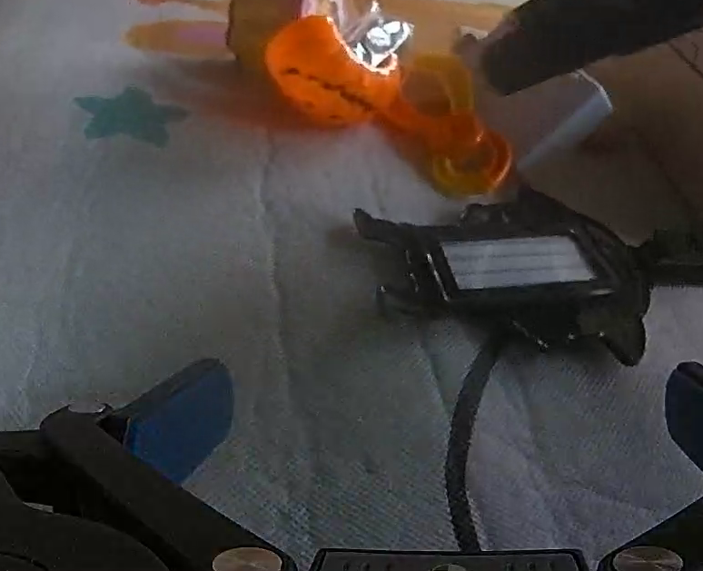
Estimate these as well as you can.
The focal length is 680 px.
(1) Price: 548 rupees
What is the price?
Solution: 548 rupees
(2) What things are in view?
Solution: Black holder-like device, orange plastic item, pale printed cloth, dark strap or cable, gripper jaws
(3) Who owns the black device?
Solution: The photo can't tell me who owns it.
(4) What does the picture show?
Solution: A gripper with blue-tipped jaws is over a pale printed cloth with a black holder-like device and a shiny orange plastic item on it.
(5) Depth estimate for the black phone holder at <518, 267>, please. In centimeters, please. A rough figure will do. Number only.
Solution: 21
